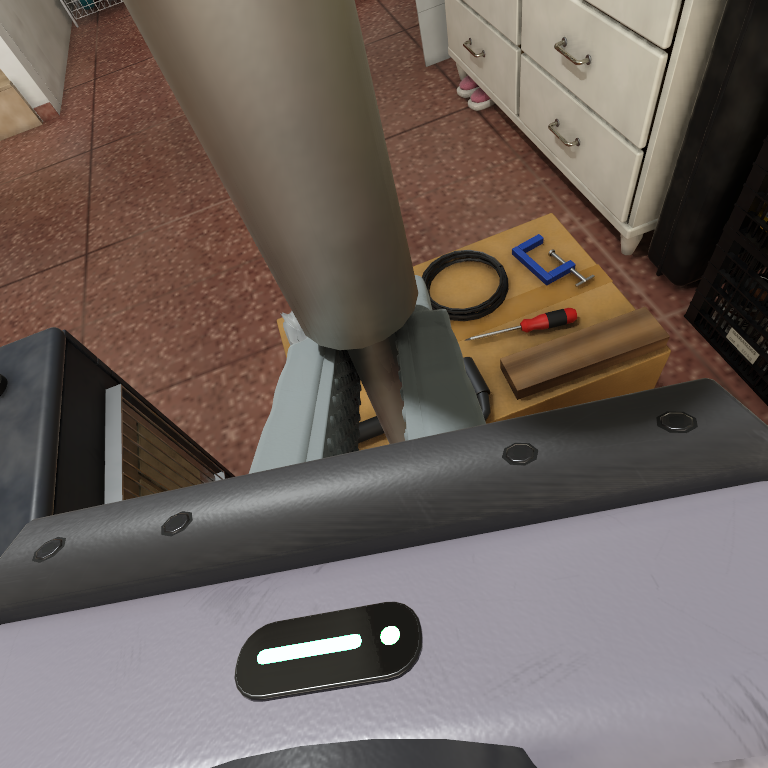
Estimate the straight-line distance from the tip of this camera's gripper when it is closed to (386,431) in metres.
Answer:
0.04

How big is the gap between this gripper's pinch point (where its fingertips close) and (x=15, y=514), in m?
0.50

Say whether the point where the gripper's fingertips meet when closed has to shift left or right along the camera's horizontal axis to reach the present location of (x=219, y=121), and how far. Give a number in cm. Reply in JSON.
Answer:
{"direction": "left", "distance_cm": 2.3}

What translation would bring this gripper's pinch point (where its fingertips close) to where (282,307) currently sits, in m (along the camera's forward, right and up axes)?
(1.388, -0.314, 0.214)

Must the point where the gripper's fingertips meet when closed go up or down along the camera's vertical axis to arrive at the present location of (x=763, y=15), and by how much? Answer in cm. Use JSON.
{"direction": "up", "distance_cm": 57.7}

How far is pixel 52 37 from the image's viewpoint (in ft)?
9.84

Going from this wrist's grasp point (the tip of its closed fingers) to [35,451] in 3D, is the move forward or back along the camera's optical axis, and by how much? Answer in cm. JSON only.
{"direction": "forward", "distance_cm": 35.0}

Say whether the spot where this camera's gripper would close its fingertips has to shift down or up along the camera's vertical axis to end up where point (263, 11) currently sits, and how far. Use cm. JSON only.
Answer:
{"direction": "up", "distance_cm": 2.4}

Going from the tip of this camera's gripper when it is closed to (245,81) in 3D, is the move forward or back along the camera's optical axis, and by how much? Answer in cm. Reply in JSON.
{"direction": "back", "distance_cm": 11.1}

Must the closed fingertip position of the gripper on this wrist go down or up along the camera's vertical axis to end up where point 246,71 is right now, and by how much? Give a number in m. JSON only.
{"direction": "up", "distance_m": 0.020}

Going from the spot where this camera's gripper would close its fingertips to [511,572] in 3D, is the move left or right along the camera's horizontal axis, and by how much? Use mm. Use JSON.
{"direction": "right", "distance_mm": 16}

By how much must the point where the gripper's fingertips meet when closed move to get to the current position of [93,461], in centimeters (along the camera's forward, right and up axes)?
(43.0, -35.2, -12.0)

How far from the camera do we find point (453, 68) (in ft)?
7.00

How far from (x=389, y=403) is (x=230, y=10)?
0.387ft

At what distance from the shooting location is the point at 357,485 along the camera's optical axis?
0.07m

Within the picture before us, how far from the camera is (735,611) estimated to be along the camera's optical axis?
0.04 m

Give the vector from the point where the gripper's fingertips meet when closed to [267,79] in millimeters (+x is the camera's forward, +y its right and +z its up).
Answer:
(-111, -14, 19)

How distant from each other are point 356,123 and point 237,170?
0.072 feet

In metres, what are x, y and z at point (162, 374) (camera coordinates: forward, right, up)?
(1.520, -0.670, 0.029)

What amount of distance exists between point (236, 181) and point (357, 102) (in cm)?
2.5
